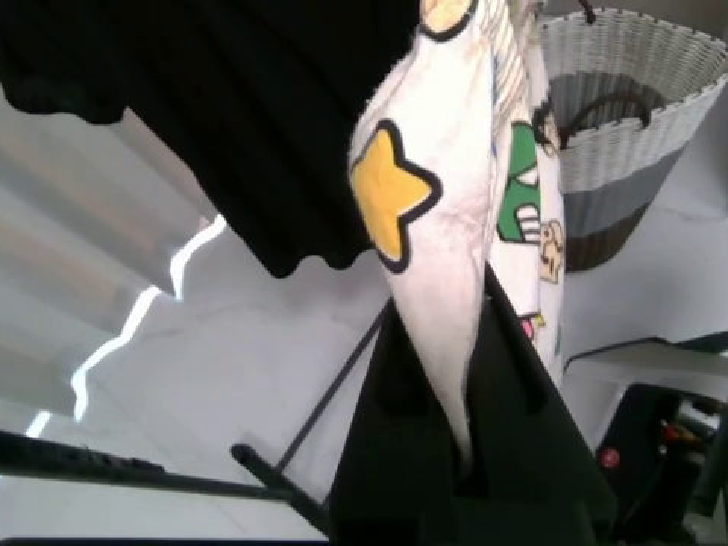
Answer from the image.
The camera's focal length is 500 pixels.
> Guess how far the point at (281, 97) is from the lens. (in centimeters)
approximately 58.1 centimeters
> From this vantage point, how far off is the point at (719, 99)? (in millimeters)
approximately 1231 millimeters
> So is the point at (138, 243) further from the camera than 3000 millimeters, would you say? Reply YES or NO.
NO
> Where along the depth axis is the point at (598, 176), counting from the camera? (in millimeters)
approximately 854 millimeters
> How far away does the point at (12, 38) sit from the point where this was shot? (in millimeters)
approximately 535 millimeters
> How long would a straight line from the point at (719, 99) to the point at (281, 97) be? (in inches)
approximately 49.2 inches
